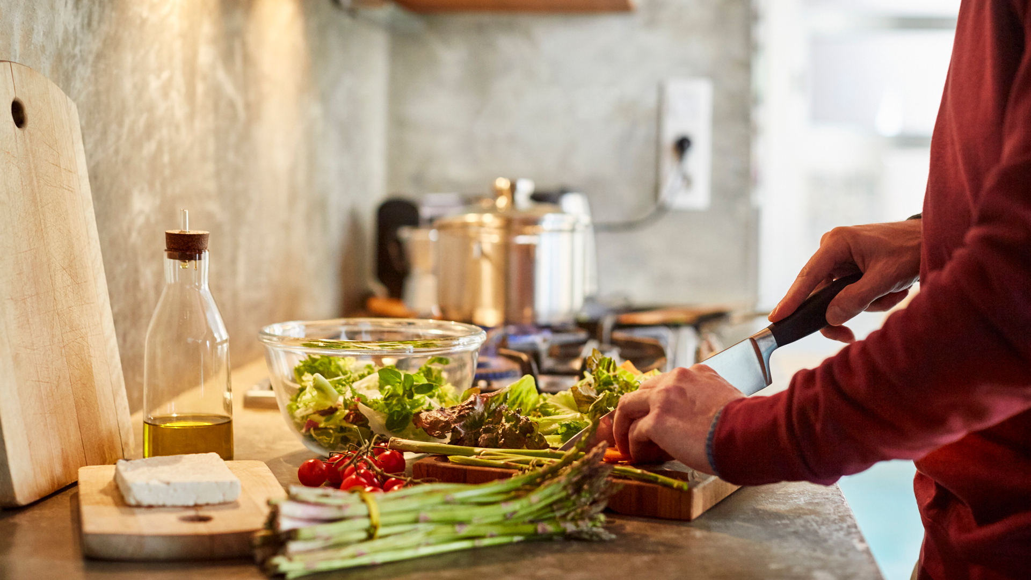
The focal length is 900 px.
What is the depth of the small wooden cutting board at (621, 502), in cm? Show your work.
Edge pixels: (412, 476), (721, 480)
True size ≈ 29.8 cm
Size in the image = √((721 - 412)² + (480 - 476)²) = 309 px
Depth = focal length × true size / size in the image = 900 × 29.8 / 309 = 86.8 cm
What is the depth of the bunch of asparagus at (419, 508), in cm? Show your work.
Edge pixels: (274, 531), (613, 490)
True size ≈ 27.9 cm
Size in the image = √((613 - 274)² + (531 - 490)²) = 341 px
Depth = focal length × true size / size in the image = 900 × 27.9 / 341 = 73.6 cm
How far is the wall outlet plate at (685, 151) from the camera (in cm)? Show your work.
Edge pixels: (686, 78), (683, 209)
True size ≈ 38.9 cm
Size in the image = √((686 - 683)² + (209 - 78)²) = 131 px
Depth = focal length × true size / size in the image = 900 × 38.9 / 131 = 267.3 cm
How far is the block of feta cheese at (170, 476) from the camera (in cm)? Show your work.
Edge pixels: (118, 486), (238, 477)
True size ≈ 10.4 cm
Size in the image = √((238 - 118)² + (486 - 477)²) = 120 px
Depth = focal length × true size / size in the image = 900 × 10.4 / 120 = 78.0 cm
